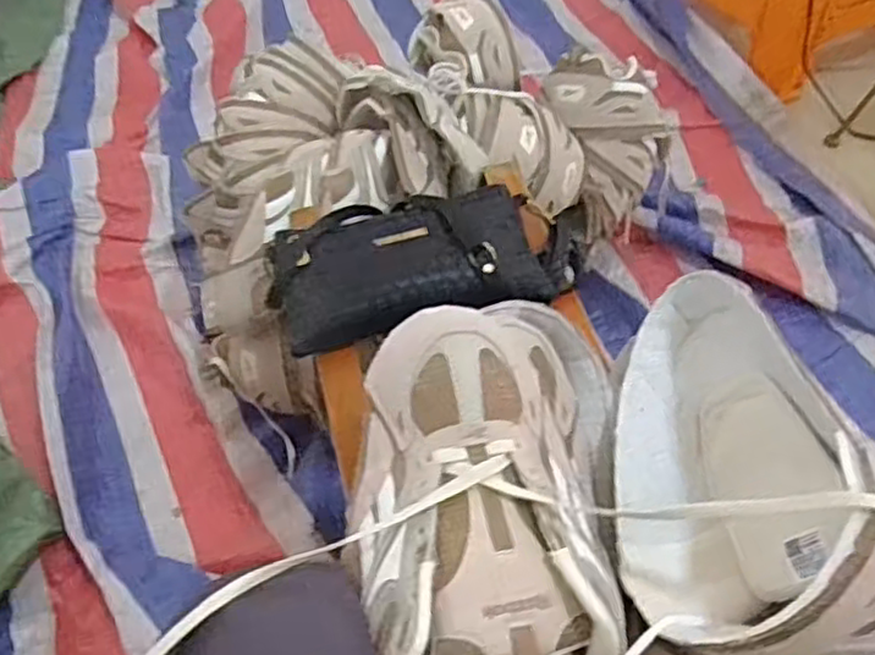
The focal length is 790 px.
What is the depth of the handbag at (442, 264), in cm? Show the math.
Endpoints: (269, 302), (568, 234)
True size ≈ 25.1 cm
Size in the image = √((568 - 269)² + (302 - 234)²) = 307 px
Distance from the camera = focal length · true size / size in the image = 790 · 25.1 / 307 = 64.6 cm
